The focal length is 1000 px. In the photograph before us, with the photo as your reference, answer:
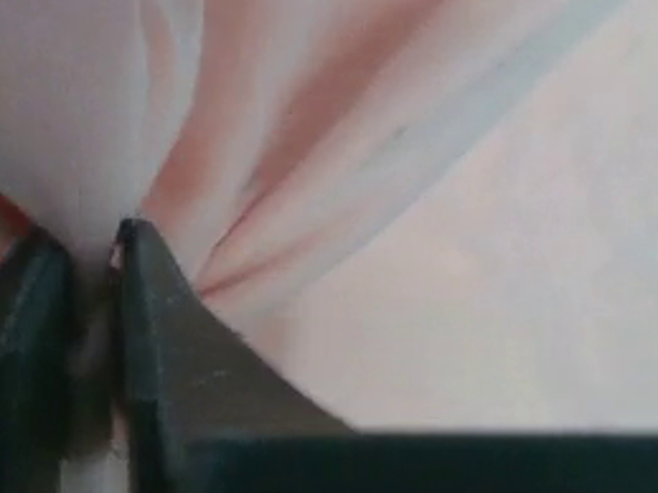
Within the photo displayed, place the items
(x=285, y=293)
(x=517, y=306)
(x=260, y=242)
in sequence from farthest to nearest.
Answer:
(x=517, y=306) → (x=285, y=293) → (x=260, y=242)

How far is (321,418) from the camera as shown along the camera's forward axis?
0.264ft

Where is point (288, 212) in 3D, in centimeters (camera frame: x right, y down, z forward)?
(-1.1, -0.9, 26.3)

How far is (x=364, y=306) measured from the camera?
0.311 metres

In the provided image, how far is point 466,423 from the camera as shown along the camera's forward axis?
35.2cm

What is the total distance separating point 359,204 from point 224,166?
0.048 meters

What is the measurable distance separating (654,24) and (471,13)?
0.096 meters

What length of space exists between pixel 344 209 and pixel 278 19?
6.6cm

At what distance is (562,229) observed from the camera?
347 millimetres

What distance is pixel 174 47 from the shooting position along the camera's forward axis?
0.204m

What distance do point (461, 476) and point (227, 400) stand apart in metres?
0.052

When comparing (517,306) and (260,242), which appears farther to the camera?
(517,306)

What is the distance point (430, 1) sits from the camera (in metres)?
0.249

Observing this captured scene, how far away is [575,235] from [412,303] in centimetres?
6.5

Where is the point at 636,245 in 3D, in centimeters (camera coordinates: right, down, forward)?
(10.3, -0.2, 36.8)

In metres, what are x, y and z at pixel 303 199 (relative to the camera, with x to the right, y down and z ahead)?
(-0.007, -0.012, 0.263)

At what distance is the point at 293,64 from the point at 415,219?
0.081 m

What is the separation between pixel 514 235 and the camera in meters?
0.336

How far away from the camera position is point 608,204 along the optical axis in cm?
35.3

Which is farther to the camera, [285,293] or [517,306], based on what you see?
[517,306]

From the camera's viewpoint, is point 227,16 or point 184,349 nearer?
point 184,349

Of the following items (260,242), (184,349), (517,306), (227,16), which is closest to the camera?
(184,349)

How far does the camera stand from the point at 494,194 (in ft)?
1.066
